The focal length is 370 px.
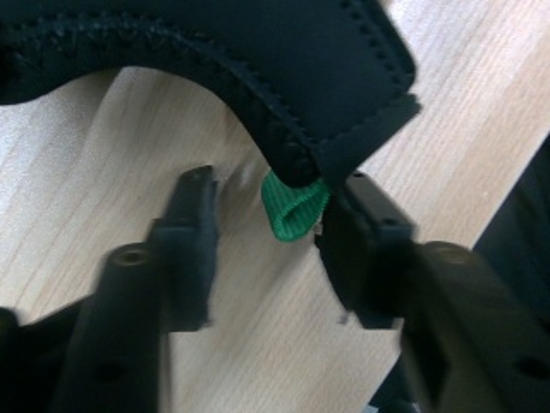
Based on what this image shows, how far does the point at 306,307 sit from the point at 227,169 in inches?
2.04

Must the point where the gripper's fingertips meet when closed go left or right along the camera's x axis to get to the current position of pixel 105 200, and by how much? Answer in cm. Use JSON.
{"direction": "left", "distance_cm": 4.5}

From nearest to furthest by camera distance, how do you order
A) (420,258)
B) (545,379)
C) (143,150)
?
(545,379)
(420,258)
(143,150)

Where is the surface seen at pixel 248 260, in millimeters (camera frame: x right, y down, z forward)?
(-8, 17, 116)

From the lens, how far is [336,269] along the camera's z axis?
0.302 feet

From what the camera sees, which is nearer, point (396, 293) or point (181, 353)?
point (396, 293)

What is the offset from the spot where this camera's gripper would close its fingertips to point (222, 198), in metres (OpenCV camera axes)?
(-0.012, 0.002, 0.002)

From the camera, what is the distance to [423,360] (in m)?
0.069

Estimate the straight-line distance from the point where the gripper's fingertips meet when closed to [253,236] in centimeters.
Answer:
1.6

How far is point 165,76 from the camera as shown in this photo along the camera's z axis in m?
0.100

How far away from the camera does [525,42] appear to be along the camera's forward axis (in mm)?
120

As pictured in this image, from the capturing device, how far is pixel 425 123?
0.390ft

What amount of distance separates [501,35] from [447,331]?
101 mm

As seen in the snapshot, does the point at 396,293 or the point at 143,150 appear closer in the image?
the point at 396,293

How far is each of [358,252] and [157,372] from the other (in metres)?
0.047

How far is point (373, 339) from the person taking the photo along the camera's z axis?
5.14 inches

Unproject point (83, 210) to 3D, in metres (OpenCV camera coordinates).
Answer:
(-0.055, 0.001, 0.102)

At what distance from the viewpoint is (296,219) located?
0.293 feet

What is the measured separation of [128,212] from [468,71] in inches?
4.37

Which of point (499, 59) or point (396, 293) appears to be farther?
point (499, 59)

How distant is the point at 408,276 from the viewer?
7.6 centimetres

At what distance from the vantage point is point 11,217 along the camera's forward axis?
9.8cm

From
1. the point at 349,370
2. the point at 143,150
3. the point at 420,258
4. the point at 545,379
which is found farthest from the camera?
the point at 349,370

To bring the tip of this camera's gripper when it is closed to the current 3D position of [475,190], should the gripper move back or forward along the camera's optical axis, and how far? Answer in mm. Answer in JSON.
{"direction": "forward", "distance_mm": 19}

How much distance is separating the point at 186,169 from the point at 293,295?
0.052 m

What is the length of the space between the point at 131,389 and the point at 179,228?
0.107 ft

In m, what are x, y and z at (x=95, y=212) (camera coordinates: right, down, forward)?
(-0.052, 0.002, 0.103)
